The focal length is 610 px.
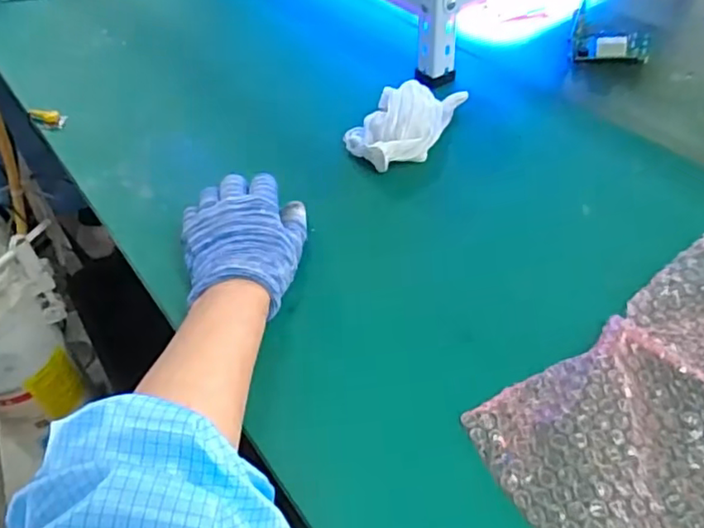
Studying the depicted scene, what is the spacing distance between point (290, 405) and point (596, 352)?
0.206 m

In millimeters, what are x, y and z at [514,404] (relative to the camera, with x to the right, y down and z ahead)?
(105, 91, 398)

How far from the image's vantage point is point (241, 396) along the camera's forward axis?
359 millimetres

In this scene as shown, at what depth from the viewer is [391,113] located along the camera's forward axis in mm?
565

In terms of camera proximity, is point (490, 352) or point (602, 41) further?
point (602, 41)

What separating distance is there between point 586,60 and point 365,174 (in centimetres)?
31.7

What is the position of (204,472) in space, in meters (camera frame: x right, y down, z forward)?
(-0.065, 0.092, 0.268)

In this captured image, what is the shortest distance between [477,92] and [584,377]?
1.239 feet

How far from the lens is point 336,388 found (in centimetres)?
42.1

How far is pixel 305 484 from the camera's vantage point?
370mm

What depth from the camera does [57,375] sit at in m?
1.026

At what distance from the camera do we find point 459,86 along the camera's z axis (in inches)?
26.77

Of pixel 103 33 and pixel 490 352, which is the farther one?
pixel 103 33

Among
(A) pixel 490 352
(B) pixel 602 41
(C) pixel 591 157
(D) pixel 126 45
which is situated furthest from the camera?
(D) pixel 126 45

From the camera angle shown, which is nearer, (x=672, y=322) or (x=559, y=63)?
(x=672, y=322)

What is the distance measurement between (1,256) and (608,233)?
2.742ft

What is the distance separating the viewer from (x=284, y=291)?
1.516ft

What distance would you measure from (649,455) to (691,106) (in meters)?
0.423

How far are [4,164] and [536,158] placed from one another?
0.924m

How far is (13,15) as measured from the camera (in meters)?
0.885

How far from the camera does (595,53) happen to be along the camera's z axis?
688mm

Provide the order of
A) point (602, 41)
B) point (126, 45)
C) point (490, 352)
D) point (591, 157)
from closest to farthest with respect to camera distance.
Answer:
point (490, 352) → point (591, 157) → point (602, 41) → point (126, 45)

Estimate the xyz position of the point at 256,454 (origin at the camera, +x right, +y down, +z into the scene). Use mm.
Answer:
(-60, 119, 382)
